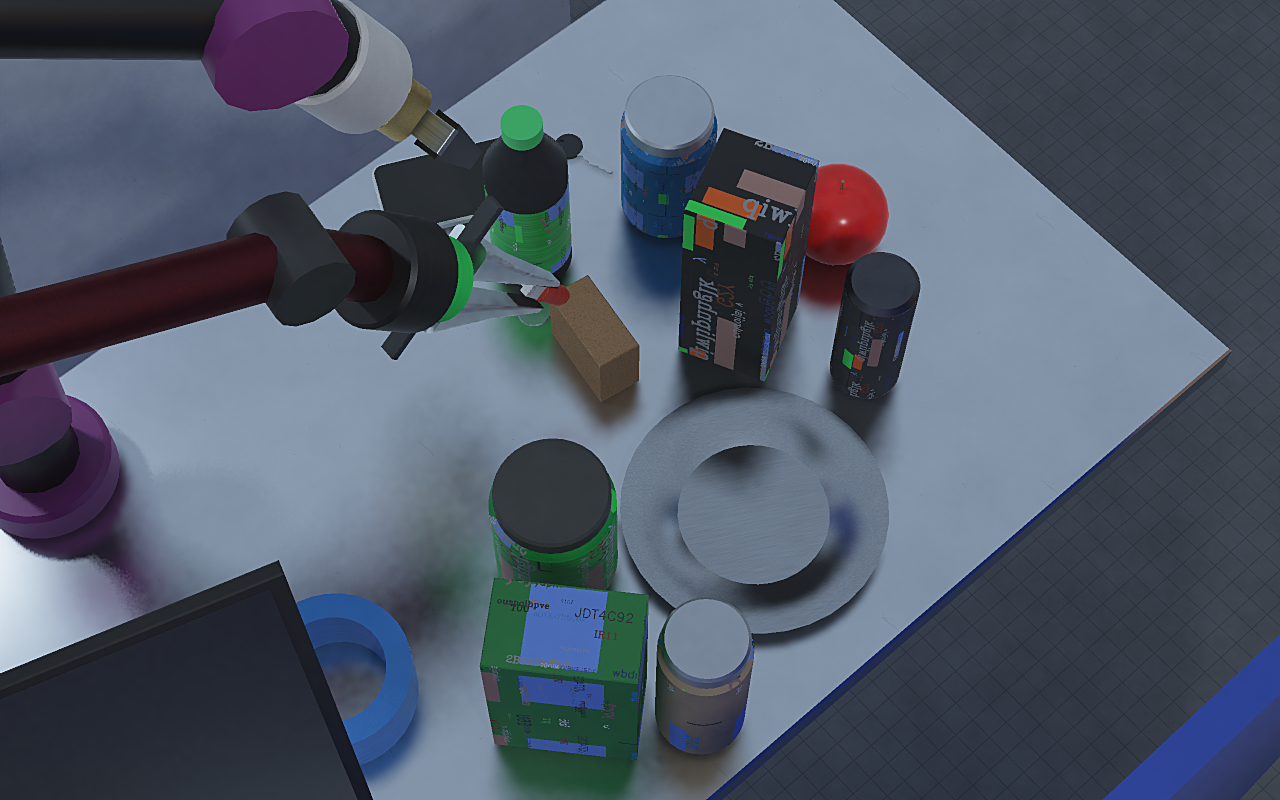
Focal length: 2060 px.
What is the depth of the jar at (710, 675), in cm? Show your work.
Actual size ≈ 6.1 cm
Opposite edges: (656, 674), (750, 677)
Size in pixels = √((750 − 656)² + (677 − 674)²) = 94 px
Depth = focal length × actual size ÷ size in pixels = 2060 × 6.1 ÷ 94 = 133.7 cm
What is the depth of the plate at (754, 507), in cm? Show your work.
Actual size ≈ 19.4 cm
Opposite edges: (628, 466), (882, 549)
Size in pixels = √((882 − 628)² + (549 − 466)²) = 267 px
Depth = focal length × actual size ÷ size in pixels = 2060 × 19.4 ÷ 267 = 149.7 cm
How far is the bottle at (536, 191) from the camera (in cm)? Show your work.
Actual size ≈ 6.0 cm
Opposite edges: (485, 195), (568, 190)
Size in pixels = √((568 − 485)² + (195 − 190)²) = 83 px
Depth = focal length × actual size ÷ size in pixels = 2060 × 6.0 ÷ 83 = 148.9 cm
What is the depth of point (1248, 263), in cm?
265.4
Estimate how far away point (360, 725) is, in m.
1.39
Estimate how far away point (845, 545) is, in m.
1.49
